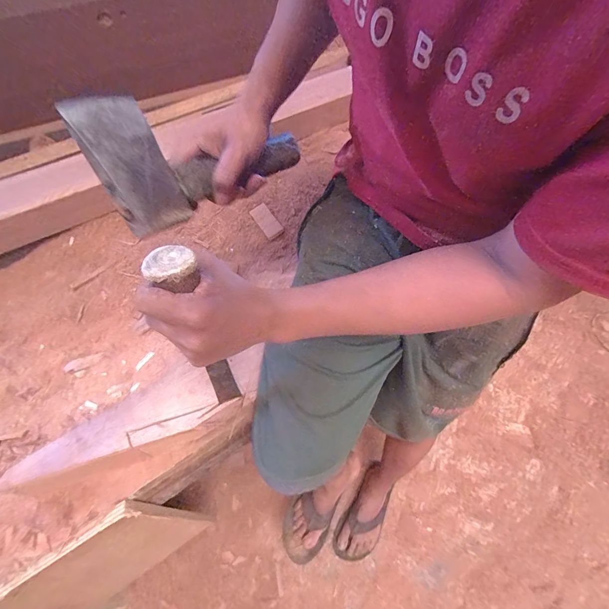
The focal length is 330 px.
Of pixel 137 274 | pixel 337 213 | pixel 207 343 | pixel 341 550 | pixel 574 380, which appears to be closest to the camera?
pixel 207 343

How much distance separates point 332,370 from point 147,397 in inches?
10.07

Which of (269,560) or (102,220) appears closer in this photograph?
(102,220)

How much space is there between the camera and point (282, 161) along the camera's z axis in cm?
41.2

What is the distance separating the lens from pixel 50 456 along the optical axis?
1.350 feet

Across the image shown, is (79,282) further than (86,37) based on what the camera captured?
No

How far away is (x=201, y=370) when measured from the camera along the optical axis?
0.469 m

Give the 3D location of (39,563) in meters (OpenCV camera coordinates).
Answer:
(-0.322, 0.316, 0.405)

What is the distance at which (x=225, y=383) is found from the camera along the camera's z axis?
15.94 inches

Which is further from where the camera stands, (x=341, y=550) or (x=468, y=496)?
(x=468, y=496)

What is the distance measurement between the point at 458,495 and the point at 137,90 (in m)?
1.739

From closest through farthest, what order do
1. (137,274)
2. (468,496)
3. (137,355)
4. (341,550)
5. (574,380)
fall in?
(137,355) < (137,274) < (341,550) < (468,496) < (574,380)

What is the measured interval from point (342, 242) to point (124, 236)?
1.586 feet

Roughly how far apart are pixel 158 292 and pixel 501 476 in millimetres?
1244

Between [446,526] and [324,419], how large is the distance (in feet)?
3.019

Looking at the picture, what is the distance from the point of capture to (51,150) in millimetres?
933

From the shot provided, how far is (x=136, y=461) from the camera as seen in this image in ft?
1.514

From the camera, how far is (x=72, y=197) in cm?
61.9

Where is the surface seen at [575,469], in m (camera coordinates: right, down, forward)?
(0.891, 0.543, 1.094)

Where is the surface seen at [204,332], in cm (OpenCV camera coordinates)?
(-8.1, 2.3, 26.8)

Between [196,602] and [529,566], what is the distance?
0.905m

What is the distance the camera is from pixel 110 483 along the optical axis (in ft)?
1.476

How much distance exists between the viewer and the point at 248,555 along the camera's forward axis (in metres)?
0.958
